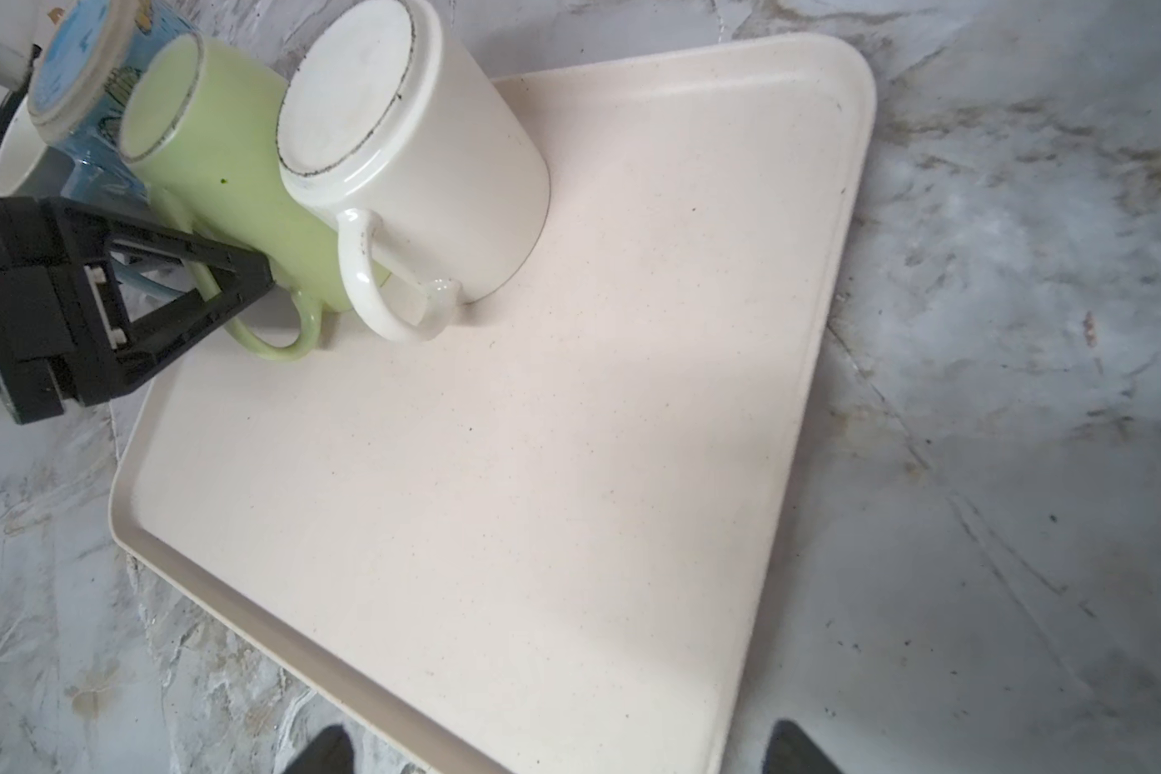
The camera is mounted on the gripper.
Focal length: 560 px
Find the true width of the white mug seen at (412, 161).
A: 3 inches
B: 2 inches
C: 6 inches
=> A
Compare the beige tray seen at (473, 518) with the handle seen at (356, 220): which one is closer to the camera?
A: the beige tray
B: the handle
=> B
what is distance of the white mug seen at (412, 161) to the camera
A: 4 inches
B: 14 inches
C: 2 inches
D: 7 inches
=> D
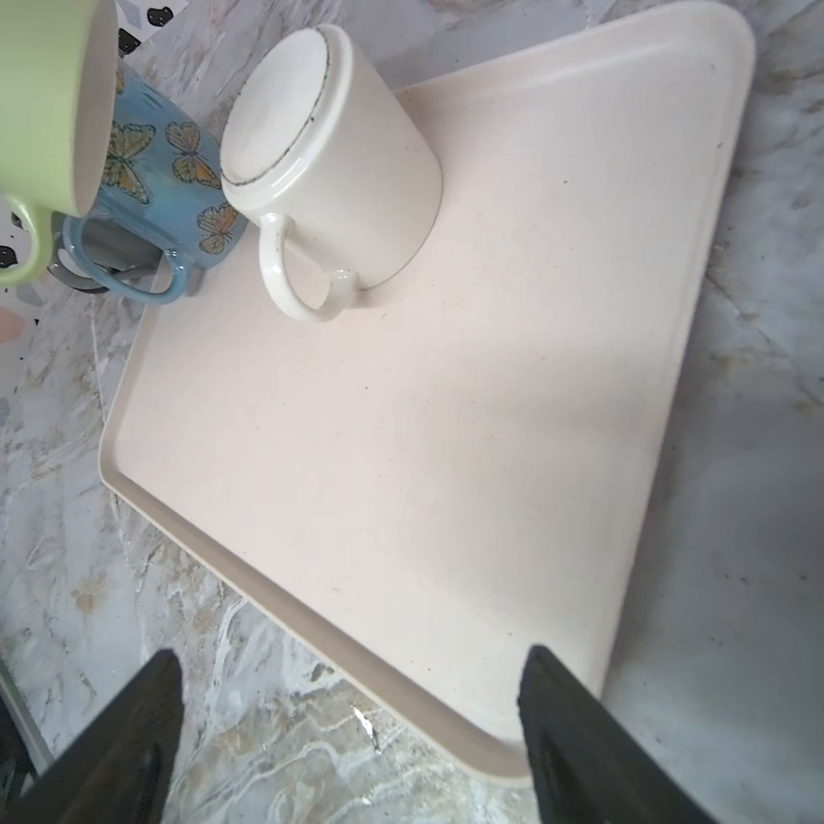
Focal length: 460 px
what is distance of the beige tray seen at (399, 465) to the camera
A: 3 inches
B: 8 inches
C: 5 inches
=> B
